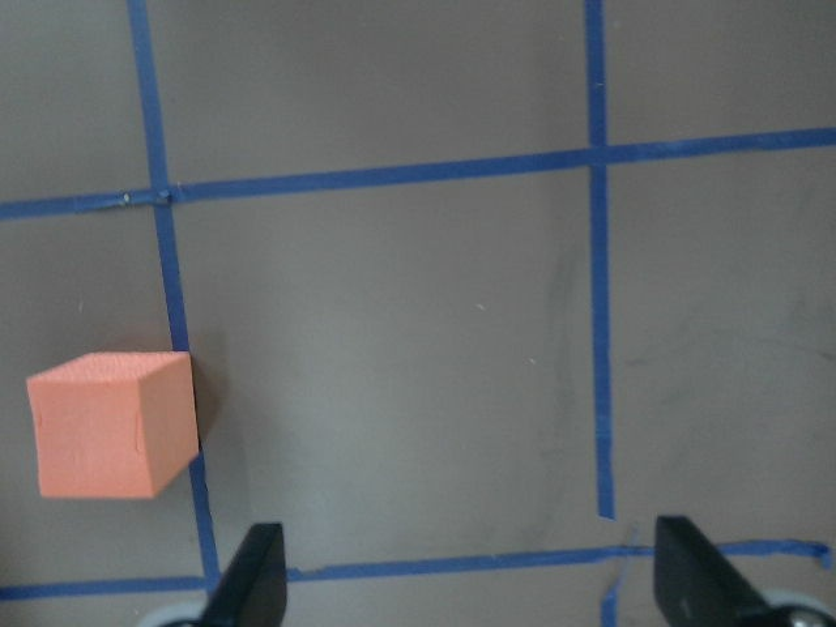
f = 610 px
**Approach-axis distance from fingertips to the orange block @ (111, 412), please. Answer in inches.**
5.4 in

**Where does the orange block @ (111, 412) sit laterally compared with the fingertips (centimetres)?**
16.6 cm left

